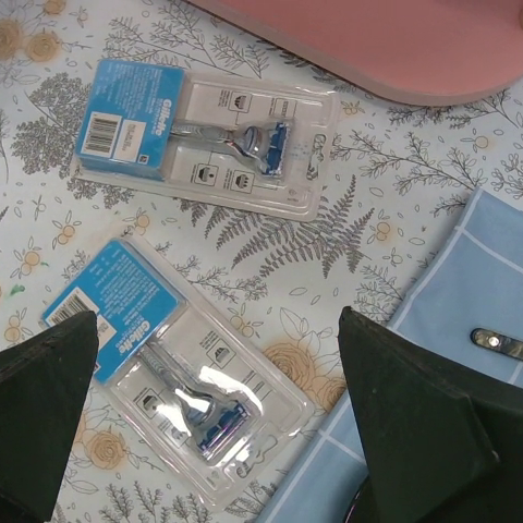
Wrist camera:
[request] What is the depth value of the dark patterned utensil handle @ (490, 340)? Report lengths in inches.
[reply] About 10.9 in.
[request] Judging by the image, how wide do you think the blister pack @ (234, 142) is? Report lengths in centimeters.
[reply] I'd say 10.2 cm.
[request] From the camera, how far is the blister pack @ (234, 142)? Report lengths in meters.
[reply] It's roughly 0.317 m from the lens.
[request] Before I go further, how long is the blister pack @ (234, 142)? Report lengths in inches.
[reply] It's 7.2 in long.
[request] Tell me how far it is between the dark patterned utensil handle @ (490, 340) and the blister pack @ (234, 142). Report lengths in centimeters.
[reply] Best guess: 22.1 cm.
